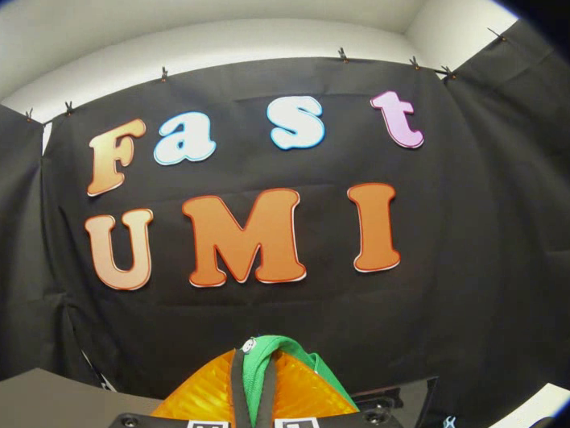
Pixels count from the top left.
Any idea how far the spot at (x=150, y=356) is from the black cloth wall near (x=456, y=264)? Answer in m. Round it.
Estimated: 1.29m.
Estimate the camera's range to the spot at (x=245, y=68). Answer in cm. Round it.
I'd estimate 102cm.
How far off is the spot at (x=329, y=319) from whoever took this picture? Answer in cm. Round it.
The depth is 81cm.
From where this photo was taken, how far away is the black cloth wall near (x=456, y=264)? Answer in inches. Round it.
I'd say 33in.
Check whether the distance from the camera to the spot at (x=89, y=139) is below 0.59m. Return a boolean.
false
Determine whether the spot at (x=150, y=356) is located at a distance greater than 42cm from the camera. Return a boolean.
true
